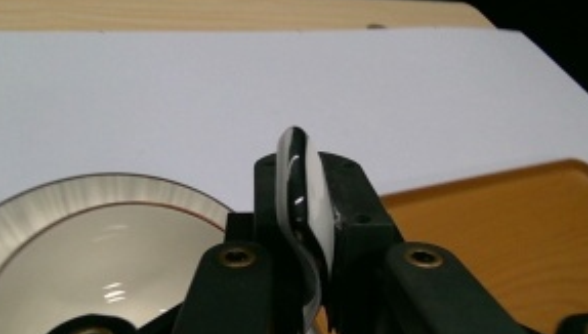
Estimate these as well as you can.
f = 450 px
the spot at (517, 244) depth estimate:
36.5 centimetres
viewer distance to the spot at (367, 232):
8.4 centimetres
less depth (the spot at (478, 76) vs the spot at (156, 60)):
the spot at (156, 60)
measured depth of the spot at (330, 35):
46.5 centimetres
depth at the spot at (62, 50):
33.0 centimetres
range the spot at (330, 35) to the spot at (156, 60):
19.0 centimetres
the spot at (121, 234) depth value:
19.5 centimetres
